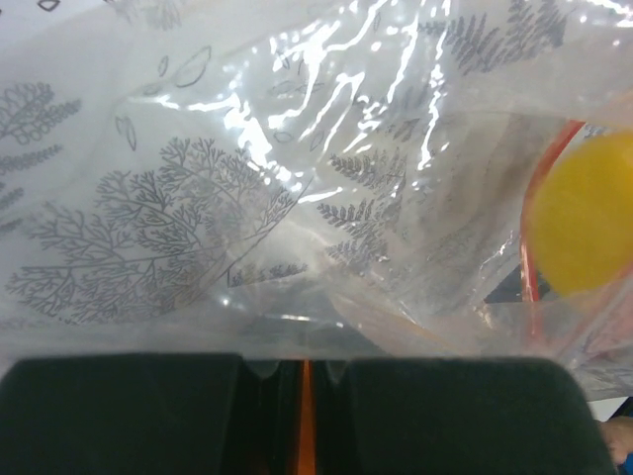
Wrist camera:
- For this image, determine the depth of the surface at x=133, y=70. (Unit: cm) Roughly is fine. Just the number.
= 8
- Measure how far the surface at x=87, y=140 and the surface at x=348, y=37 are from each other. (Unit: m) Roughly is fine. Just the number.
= 0.07
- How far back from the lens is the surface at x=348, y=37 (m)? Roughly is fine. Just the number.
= 0.11
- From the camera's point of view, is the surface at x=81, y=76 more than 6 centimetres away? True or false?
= true
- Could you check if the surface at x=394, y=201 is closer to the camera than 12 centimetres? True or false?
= false
